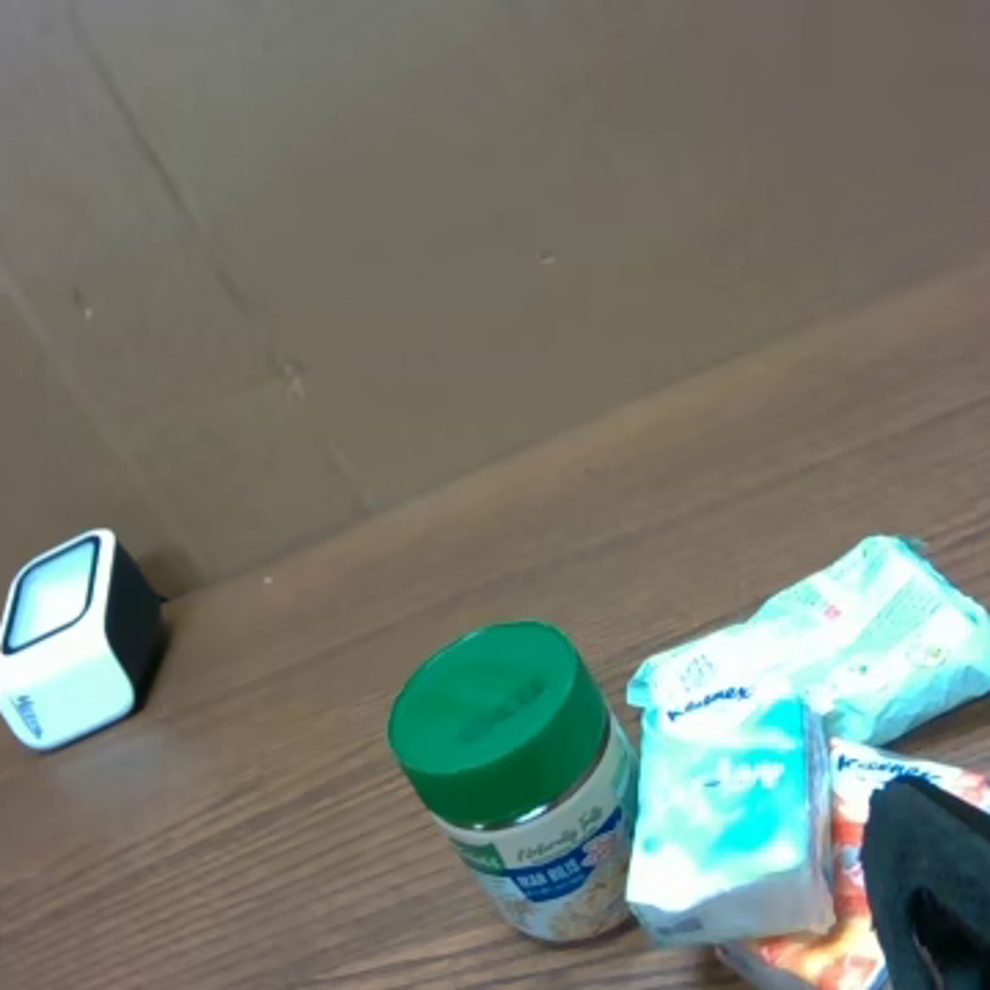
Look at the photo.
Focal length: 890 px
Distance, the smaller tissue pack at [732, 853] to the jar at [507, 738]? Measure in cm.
6.6 cm
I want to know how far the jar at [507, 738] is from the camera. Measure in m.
0.255 m
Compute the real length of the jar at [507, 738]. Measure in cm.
10.0 cm
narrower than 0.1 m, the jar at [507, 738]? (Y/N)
Y
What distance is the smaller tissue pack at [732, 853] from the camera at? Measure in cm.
22.9 cm
